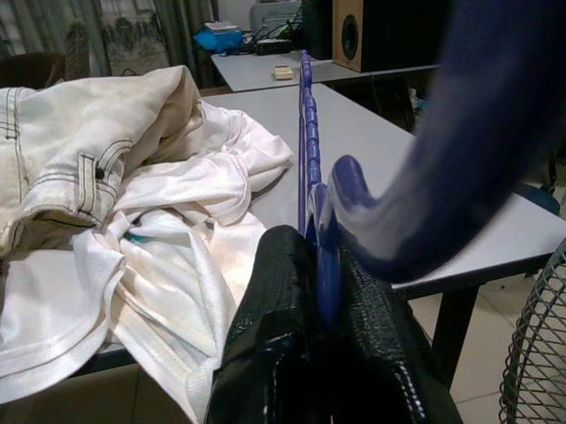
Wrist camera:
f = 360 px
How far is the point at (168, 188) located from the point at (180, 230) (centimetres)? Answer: approx 5.8 cm
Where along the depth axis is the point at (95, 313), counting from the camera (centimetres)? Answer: The depth is 22.7 cm.
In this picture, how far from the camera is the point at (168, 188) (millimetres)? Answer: 308 mm or so.
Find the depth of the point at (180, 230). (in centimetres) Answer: About 26.7 cm.
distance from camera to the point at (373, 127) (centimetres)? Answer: It's 57.0 cm away.
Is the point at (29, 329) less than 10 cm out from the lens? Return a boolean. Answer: False
